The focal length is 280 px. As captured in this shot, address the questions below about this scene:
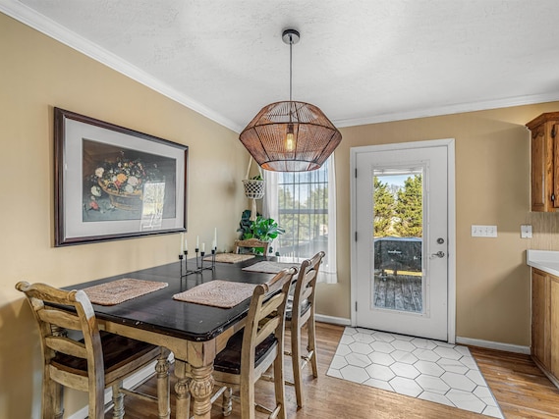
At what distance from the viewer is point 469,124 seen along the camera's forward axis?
284cm

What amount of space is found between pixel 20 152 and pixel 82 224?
52 cm

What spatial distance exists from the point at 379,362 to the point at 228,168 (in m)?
2.60

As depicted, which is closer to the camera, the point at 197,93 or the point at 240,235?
the point at 197,93

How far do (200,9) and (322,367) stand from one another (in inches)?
109

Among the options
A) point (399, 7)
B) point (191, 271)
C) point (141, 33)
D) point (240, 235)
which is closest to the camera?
point (399, 7)

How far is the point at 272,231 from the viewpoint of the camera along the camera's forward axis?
136 inches

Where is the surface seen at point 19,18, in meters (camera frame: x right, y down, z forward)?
(-1.43, -1.05, 1.60)

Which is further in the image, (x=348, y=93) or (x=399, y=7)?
(x=348, y=93)

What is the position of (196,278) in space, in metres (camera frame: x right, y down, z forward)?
(-0.59, 0.49, 2.05)

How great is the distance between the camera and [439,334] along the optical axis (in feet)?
9.65

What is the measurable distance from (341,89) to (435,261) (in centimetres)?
203

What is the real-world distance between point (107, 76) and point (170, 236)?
135cm

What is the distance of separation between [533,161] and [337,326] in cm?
263

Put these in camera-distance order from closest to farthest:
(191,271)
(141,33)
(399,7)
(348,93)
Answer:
(399,7), (141,33), (191,271), (348,93)

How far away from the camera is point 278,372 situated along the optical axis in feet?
5.62

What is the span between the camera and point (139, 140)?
2286 mm

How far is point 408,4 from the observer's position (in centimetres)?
148

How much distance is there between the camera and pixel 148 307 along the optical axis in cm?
146

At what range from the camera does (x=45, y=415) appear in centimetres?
150

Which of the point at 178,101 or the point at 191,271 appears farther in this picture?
the point at 178,101

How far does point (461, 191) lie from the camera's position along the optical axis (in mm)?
2874

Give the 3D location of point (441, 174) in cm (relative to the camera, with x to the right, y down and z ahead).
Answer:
(173, -38, 294)
